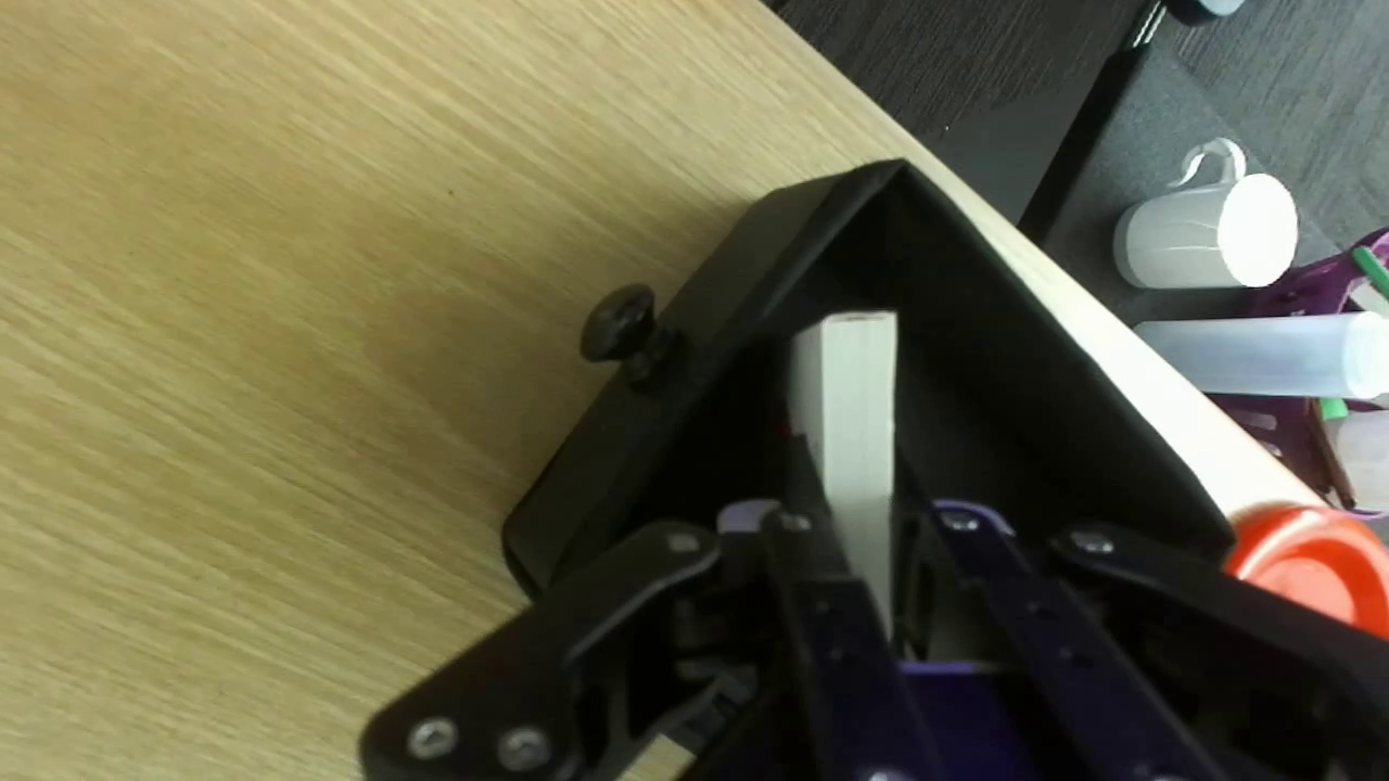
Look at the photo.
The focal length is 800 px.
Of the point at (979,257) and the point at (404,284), the point at (404,284) is lower.
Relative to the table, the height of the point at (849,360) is 4.1 in.
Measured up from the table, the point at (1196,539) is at 2.3 in.
